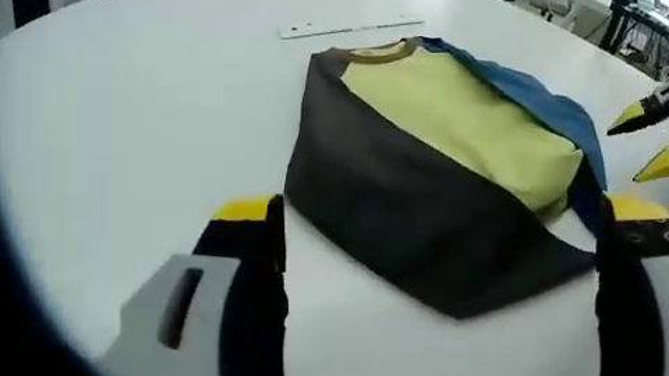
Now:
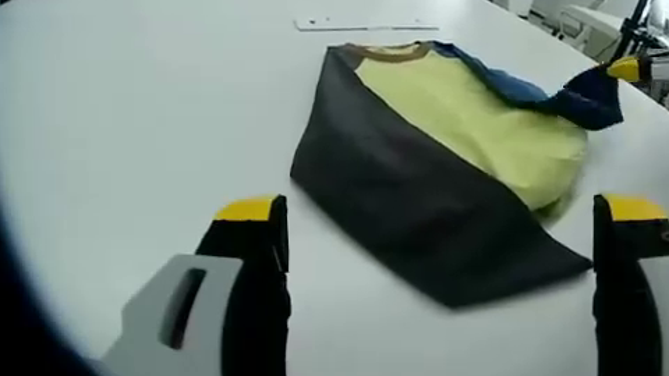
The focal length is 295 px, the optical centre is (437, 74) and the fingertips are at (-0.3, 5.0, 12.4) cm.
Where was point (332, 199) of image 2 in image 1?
[327, 217]
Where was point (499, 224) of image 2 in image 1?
[499, 229]
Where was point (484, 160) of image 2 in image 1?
[480, 163]
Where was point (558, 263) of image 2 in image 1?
[561, 266]
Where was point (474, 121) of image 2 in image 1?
[467, 121]
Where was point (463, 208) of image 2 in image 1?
[460, 215]
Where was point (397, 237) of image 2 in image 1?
[395, 250]
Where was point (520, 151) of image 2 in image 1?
[517, 149]
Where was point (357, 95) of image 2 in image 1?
[344, 103]
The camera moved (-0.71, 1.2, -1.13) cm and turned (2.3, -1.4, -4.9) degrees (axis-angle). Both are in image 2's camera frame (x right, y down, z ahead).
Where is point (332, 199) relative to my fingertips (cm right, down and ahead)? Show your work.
Match in image 1: (327, 217)
Lens distortion: too large to triangulate
Depth: about 19.0 cm
Right of the camera: about -7.6 cm
Down from the camera: about 9.1 cm
Offset = (right, down, depth) - fingertips = (-7.6, 9.1, 19.0) - (-0.3, 5.0, 12.4) = (-7.3, 4.1, 6.6) cm
Between the fingers? no
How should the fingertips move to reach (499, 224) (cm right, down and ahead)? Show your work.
Match in image 1: (499, 229)
Lens distortion: too large to triangulate
Depth: about 19.6 cm
Right of the camera: about 4.7 cm
Down from the camera: about 11.2 cm
Offset = (right, down, depth) - fingertips = (4.7, 11.2, 19.6) - (-0.3, 5.0, 12.4) = (5.0, 6.2, 7.2) cm
Between the fingers? no
